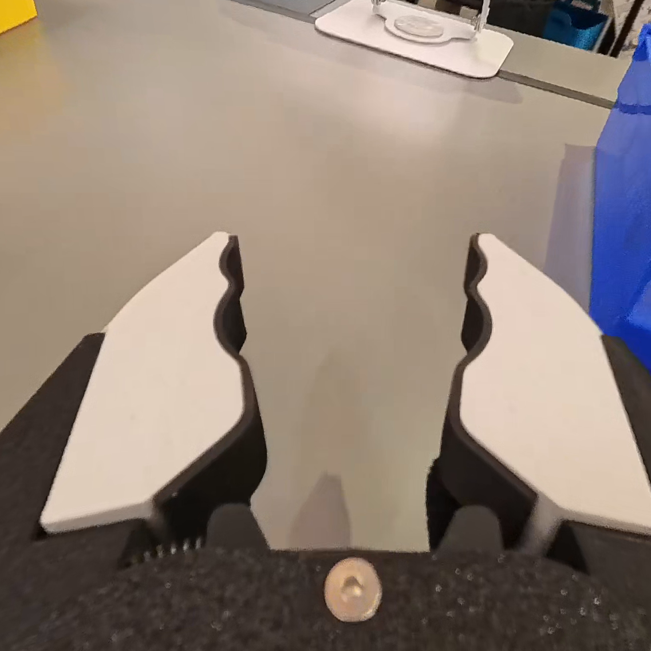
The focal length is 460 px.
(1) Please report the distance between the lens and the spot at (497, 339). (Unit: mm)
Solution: Estimated at 87 millimetres.
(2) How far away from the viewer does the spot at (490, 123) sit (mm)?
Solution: Looks like 407 millimetres.
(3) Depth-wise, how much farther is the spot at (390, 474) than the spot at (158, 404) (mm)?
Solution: About 127 millimetres further away.
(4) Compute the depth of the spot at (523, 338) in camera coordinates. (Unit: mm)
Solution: I'd estimate 87 millimetres.
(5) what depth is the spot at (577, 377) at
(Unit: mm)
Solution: It's 79 millimetres away.
